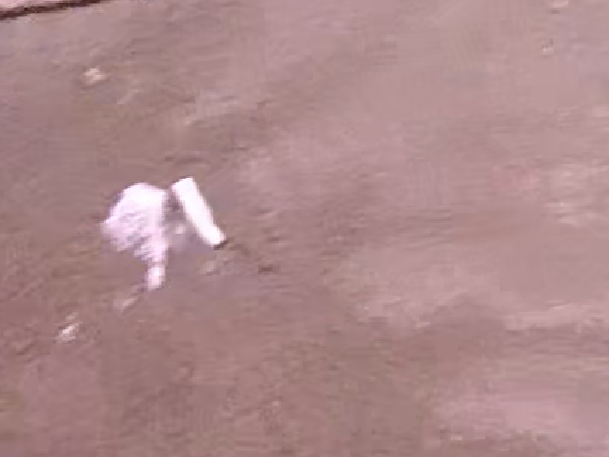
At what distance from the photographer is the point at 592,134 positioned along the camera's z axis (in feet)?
1.55

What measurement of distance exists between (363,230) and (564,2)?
178 millimetres

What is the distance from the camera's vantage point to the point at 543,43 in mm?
479

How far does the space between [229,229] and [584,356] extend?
8.62 inches

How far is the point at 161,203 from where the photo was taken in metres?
0.49

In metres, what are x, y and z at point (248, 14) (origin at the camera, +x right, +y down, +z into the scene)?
(-0.035, -0.133, 0.511)

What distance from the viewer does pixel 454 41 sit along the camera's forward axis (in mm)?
492

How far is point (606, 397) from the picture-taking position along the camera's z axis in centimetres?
47.6

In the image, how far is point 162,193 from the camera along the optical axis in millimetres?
489

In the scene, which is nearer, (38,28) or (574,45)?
(574,45)

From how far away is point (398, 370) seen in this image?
48.8 centimetres

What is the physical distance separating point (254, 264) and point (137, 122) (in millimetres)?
113

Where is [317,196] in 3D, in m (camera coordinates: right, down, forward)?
(0.008, -0.019, 0.499)

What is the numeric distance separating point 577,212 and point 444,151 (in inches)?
3.30

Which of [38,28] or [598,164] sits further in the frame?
[38,28]

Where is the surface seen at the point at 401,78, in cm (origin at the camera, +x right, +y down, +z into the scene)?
(5.9, -9.1, 49.9)

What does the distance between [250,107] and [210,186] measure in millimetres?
55

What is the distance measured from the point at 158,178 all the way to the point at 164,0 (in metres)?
0.12

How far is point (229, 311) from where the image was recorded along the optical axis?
0.48 metres

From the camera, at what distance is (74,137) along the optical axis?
0.50m
